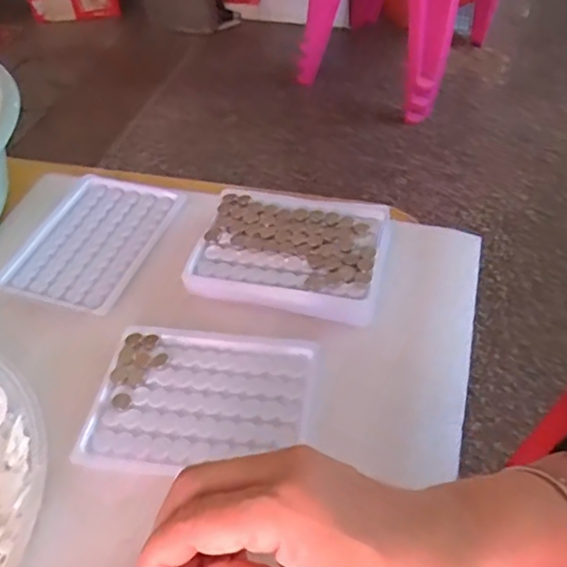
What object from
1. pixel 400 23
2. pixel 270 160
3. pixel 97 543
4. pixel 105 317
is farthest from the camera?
pixel 400 23

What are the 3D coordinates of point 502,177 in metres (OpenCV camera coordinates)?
(0.579, -0.279, 1.605)

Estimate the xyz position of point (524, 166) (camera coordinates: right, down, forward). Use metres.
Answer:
(0.643, -0.311, 1.619)

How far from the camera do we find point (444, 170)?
162.2cm

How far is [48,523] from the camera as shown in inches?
13.17

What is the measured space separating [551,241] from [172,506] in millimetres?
1356

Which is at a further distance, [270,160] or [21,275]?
[270,160]

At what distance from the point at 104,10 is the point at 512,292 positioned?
1908mm

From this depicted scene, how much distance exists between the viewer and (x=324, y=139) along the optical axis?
5.684ft

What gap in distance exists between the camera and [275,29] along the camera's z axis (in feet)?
7.59

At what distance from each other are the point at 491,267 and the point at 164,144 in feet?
3.12

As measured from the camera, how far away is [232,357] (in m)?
0.40

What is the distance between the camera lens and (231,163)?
1.66m

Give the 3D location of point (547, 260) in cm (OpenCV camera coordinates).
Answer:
(59.7, -5.4, 138.4)

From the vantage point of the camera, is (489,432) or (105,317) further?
(489,432)

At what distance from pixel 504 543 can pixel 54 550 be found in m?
0.22

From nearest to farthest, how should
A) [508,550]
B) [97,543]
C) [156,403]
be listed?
1. [508,550]
2. [97,543]
3. [156,403]

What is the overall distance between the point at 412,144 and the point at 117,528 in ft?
5.20

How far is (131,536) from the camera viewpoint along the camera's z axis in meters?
0.33

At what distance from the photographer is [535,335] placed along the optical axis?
4.129ft

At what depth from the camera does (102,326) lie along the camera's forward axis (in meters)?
0.41

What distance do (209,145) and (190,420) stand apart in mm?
1431

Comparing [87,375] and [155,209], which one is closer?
[87,375]
